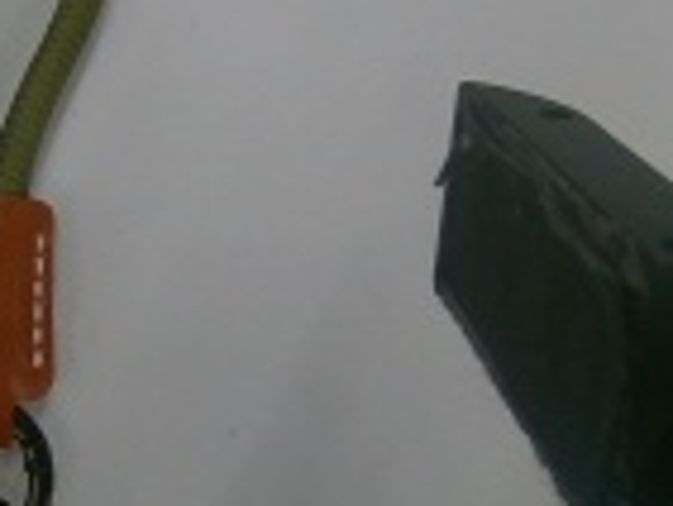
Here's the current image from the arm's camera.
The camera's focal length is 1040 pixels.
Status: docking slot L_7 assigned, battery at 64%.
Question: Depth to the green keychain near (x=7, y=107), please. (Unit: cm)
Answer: The depth is 17.2 centimeters.

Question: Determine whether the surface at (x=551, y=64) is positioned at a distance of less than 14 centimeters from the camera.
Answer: No

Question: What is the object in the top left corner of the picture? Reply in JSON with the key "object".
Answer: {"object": "green cord"}

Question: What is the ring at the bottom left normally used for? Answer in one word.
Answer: Attaching

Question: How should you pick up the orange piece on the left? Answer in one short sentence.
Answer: Grip it gently by its sides and let the parts attached to it hang freely.

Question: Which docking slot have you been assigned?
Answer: Slot L_7

